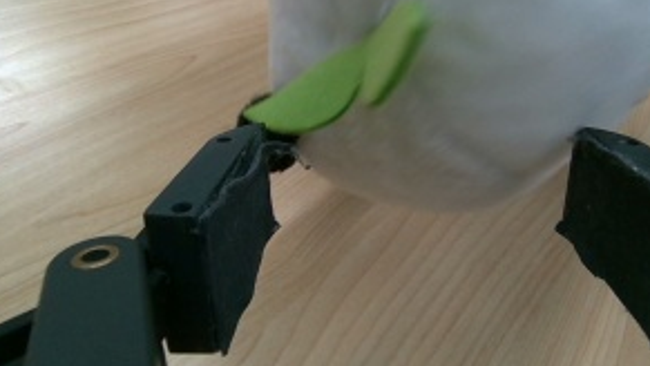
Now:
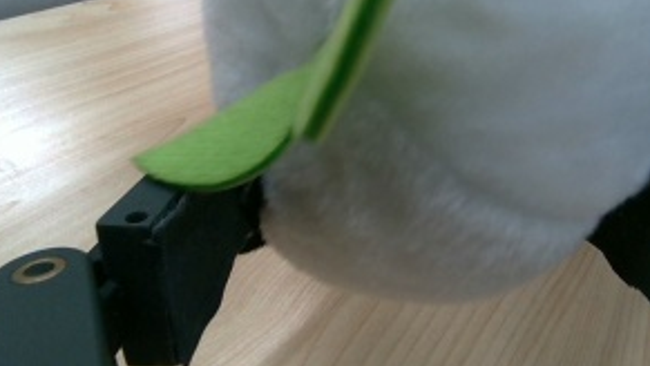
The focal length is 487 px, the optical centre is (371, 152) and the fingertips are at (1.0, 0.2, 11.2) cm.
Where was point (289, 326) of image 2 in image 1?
[292, 270]
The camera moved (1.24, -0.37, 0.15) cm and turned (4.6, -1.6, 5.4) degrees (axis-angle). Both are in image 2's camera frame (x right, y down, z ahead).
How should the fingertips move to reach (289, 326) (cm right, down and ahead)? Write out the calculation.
Match in image 1: (292, 270)
Lens distortion: small
Corrected for the turn = (292, 270) rotated by (-4.6, 1.6, -5.4) degrees = (318, 318)
Parallax in x = 318 − 289 = 29 px
Pixels from centre = 318 − 371 = -53 px
Depth = (focal length × move right − pixels from centre × move ahead) ÷ parallax = (487 × 1.24 − (-53) × 0.15) ÷ 29 = (603.88 − (-7.95)) ÷ 29 = 611.83 ÷ 29 = 21.1 cm
Right of the camera = (x − centre x) × depth ÷ focal length = (289 − 371) × 21.1 ÷ 487 = -3.6 cm
Down from the camera = (y − centre y) × depth ÷ focal length = (326 − 152) × 21.1 ÷ 487 = 7.5 cm
From the fingertips = (right, down, depth) − fingertips = (-3.6, 7.5, 21.1) − (1.0, 0.2, 11.2) = (-4.6, 7.3, 9.9) cm
Between the fingers? no
